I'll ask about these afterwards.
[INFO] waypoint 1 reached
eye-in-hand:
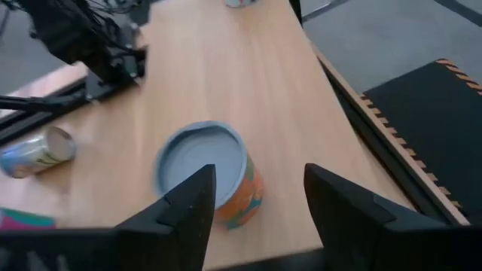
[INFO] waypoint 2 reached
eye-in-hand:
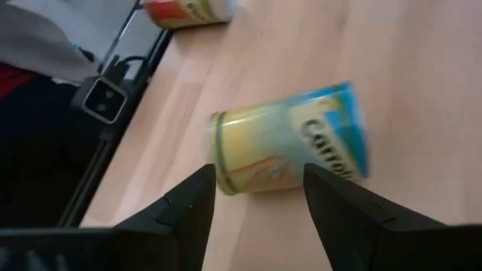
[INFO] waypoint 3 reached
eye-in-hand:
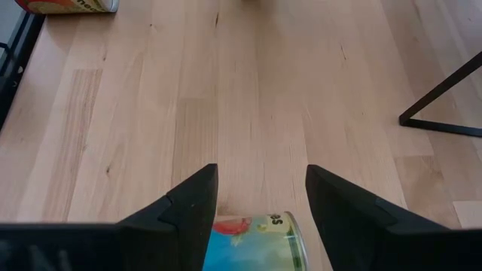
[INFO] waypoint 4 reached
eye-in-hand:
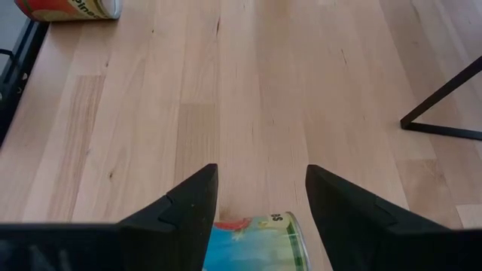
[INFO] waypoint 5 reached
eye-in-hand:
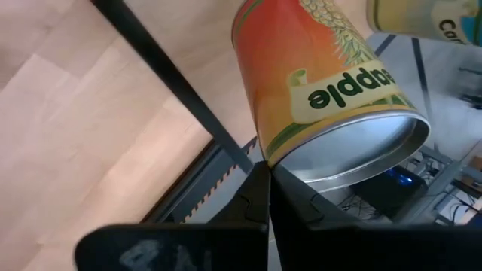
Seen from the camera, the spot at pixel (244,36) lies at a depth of thirteen centimetres.
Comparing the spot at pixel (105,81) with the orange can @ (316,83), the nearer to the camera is the orange can @ (316,83).
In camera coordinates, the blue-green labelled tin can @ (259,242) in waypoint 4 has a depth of seventeen centimetres.
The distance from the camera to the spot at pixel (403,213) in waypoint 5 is two hundred five centimetres.
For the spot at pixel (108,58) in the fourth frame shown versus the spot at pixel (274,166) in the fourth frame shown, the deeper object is the spot at pixel (108,58) in the fourth frame shown.
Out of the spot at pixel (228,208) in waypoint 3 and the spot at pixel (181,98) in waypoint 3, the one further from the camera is the spot at pixel (181,98) in waypoint 3.
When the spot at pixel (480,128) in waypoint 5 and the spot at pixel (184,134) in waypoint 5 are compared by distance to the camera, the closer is the spot at pixel (184,134) in waypoint 5.
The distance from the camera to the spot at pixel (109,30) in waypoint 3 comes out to thirty-two centimetres.
